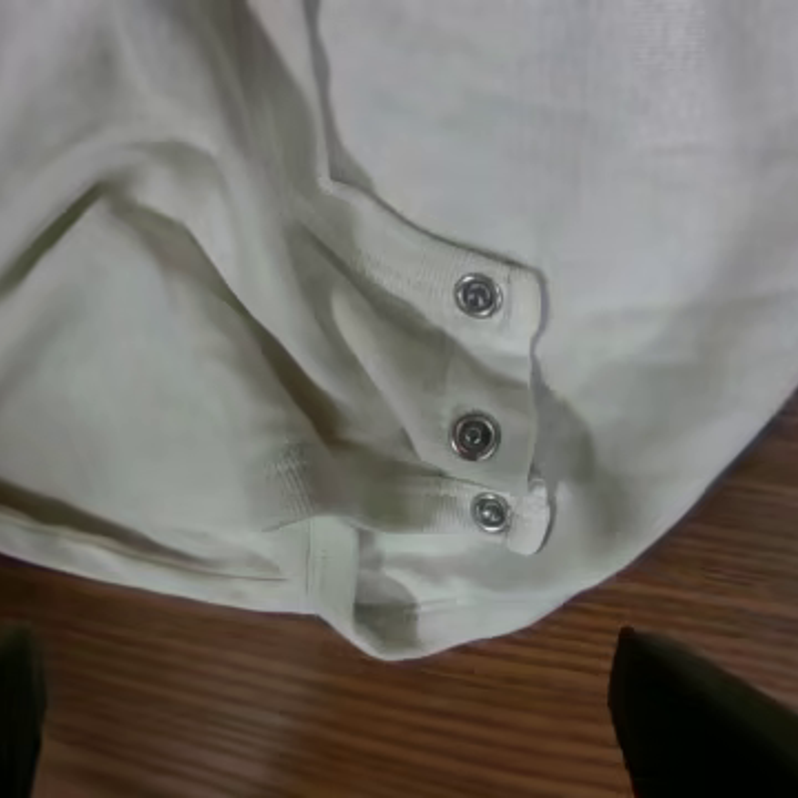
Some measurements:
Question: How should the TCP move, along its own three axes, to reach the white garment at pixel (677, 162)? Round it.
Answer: right by 6 cm, then up by 6 cm, then forward by 6 cm

